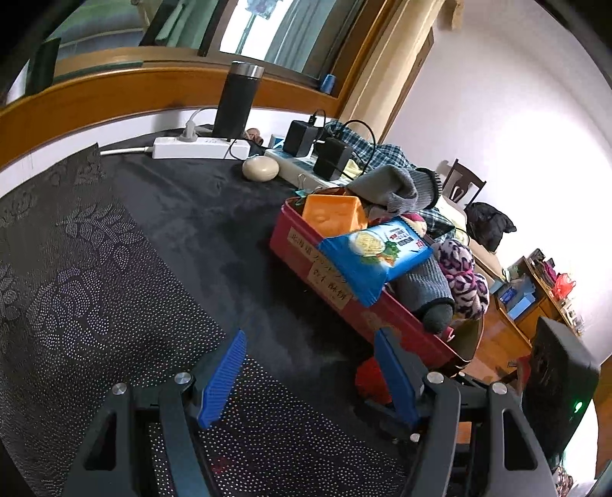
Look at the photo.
What's nearer the camera in this picture, the spot at (258, 436) or the spot at (381, 142)?
The spot at (258, 436).
Give me the range from the camera to the spot at (464, 135). Roughly is fine.
172 centimetres.
How far does the camera sit from the spot at (301, 272)? Roughly is fine.
24 centimetres.
What's the distance between the spot at (421, 375) and the spot at (381, 142)? Roughly is fine.
264 centimetres.
depth check: the spot at (230, 338) beyond the spot at (421, 375)? True or false?
True.
how far between the spot at (258, 436) and the spot at (301, 272)
Roughly is fine.
16 centimetres.
